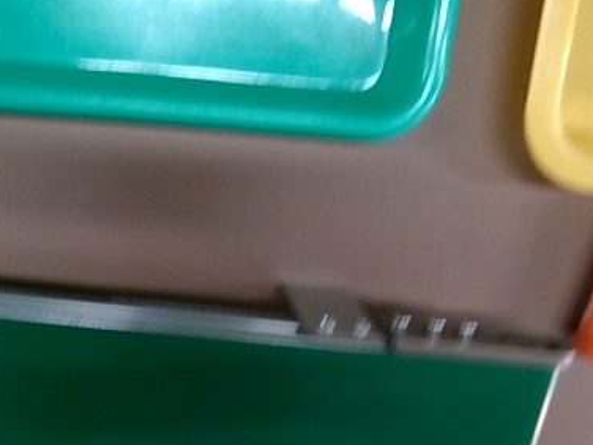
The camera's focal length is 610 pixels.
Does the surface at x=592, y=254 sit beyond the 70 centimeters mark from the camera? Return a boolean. False
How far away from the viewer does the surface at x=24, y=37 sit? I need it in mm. 265 millimeters.
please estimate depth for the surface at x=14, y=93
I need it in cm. 25.1 centimeters.
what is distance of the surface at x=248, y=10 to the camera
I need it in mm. 277 millimeters.
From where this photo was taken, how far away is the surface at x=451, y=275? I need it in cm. 32.0 centimeters.
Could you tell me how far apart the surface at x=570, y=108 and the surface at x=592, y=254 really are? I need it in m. 0.077 meters.
